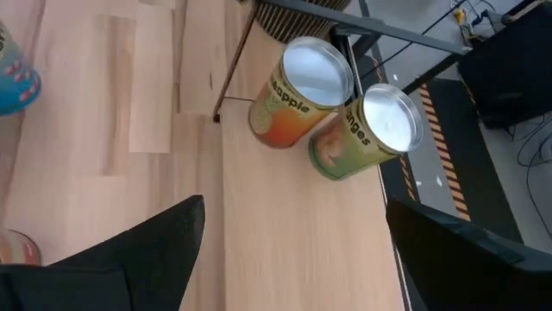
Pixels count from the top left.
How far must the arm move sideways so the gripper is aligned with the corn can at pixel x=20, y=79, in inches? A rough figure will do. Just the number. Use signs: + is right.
-9
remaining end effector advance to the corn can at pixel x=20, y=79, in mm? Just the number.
161
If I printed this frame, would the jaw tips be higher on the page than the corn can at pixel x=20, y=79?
no
